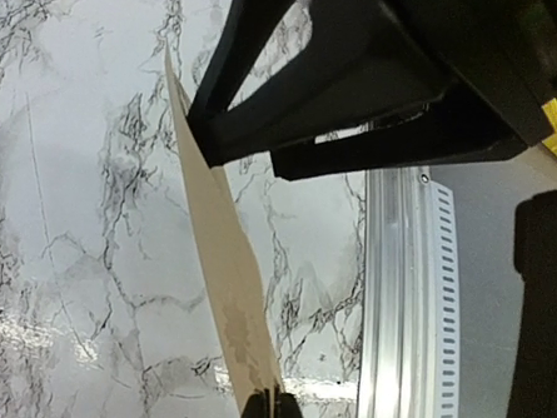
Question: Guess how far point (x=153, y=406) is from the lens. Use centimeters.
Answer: About 23.7 centimeters.

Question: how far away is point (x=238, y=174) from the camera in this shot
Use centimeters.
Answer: It's about 32.2 centimeters away.

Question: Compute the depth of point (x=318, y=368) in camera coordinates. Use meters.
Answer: I'd say 0.300 meters.

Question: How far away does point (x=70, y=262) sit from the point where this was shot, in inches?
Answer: Maybe 9.5 inches.

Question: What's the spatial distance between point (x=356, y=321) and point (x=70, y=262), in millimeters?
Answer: I'd say 219 millimeters.

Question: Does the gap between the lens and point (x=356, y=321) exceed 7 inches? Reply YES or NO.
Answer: YES

